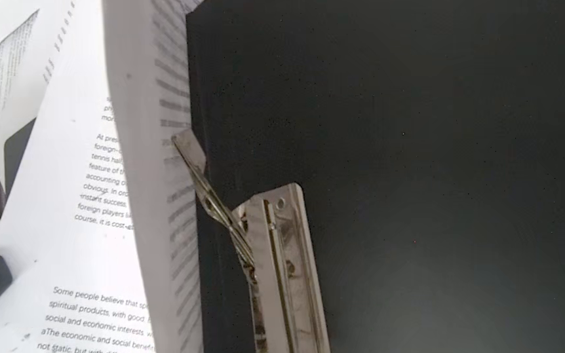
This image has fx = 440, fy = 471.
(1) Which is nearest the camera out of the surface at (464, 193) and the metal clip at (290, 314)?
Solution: The nearer one is the surface at (464, 193).
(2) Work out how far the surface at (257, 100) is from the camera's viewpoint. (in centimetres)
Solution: Maybe 21 centimetres.
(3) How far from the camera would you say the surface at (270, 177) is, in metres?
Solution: About 0.20 metres.
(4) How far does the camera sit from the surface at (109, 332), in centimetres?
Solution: 22 centimetres or so.
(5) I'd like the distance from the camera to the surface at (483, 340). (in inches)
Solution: 6 inches.
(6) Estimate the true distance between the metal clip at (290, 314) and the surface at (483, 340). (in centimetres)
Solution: 7 centimetres
